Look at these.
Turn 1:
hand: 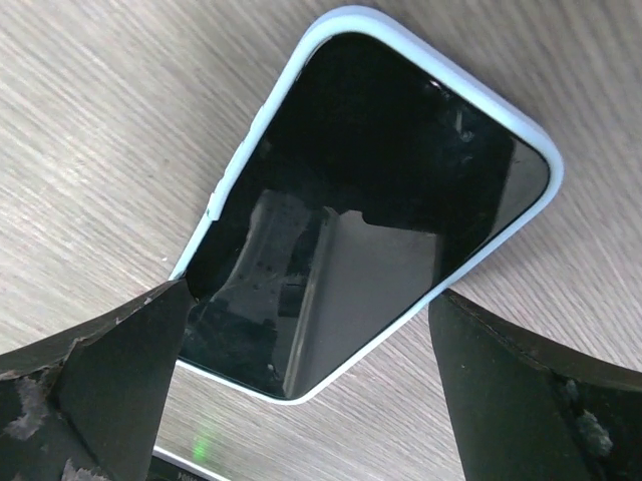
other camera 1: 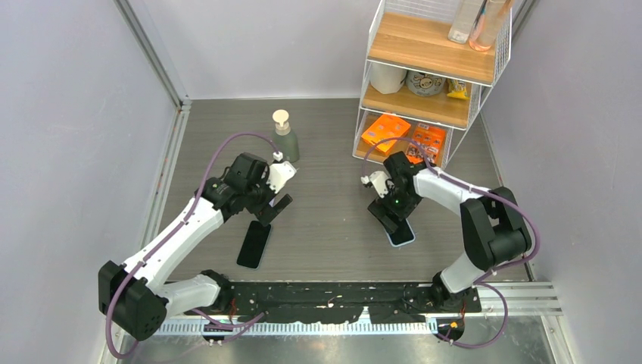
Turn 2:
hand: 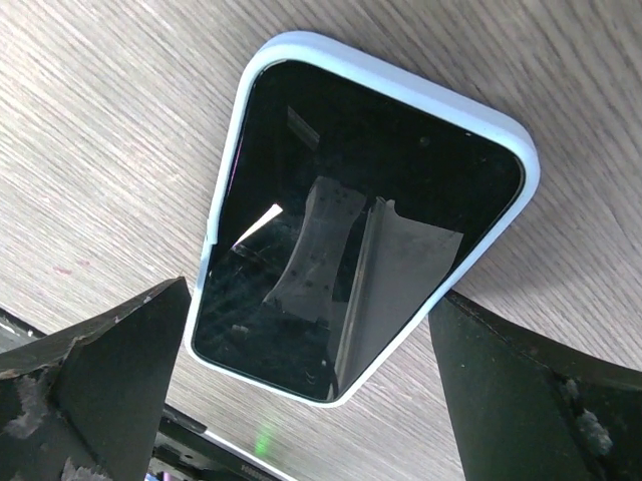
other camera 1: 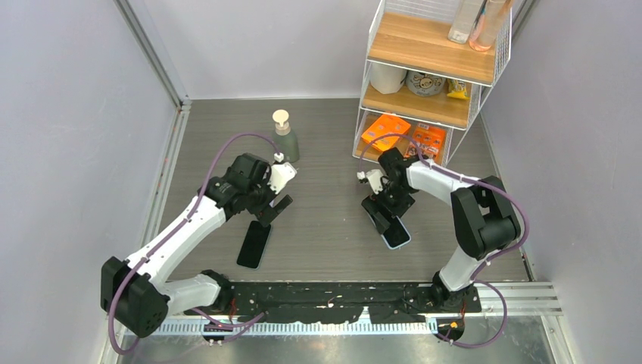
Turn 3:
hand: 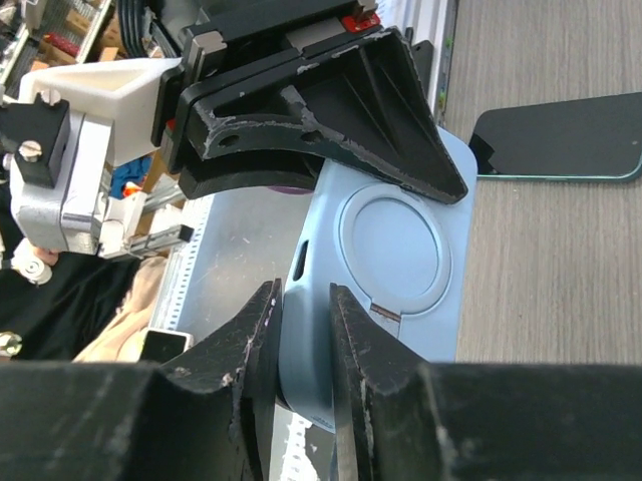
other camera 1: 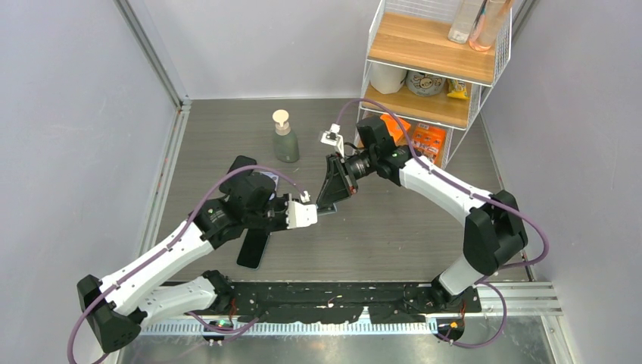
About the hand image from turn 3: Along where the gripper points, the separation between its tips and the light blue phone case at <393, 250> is 27 mm.
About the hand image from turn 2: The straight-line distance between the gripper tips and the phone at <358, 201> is 44 mm.
